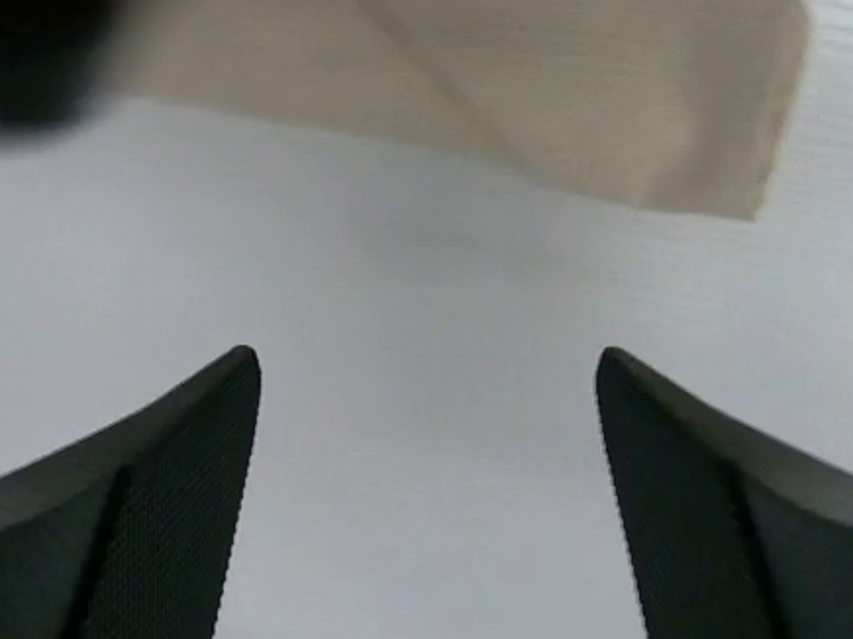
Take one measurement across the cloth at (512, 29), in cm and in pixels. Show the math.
Real size ≈ 21.3 cm
Endpoints: (134, 25), (808, 33)
Apparent size = √((808 - 134)² + (33 - 25)²) = 674 px
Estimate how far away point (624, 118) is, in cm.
23.1
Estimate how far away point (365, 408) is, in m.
0.322
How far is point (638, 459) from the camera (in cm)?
11.2
